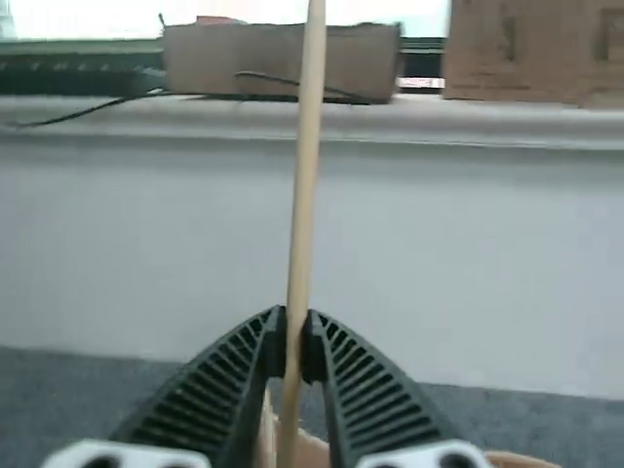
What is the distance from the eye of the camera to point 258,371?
0.340 ft

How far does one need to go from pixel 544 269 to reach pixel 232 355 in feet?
1.168

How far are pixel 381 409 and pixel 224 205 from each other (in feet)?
1.075

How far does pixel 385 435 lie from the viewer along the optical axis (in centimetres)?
8.1

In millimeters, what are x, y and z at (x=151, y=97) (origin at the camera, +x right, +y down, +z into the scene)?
(-136, -109, 350)

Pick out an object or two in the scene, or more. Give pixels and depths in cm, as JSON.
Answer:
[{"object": "stick", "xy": [307, 176], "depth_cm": 12.3}]

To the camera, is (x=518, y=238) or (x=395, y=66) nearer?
(x=395, y=66)

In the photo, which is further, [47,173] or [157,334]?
[157,334]

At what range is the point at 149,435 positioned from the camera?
0.258 ft

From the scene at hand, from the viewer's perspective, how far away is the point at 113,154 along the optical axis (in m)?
0.382

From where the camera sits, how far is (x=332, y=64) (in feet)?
1.070

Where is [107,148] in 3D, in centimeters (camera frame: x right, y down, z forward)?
(-18.6, -7.4, 37.9)

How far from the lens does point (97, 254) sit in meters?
0.420

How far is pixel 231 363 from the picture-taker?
10.1 cm

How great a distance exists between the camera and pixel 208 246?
0.410 metres

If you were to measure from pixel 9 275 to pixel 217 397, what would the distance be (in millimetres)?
452

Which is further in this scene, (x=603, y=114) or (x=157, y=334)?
(x=157, y=334)

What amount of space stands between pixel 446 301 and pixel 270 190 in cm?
19.1
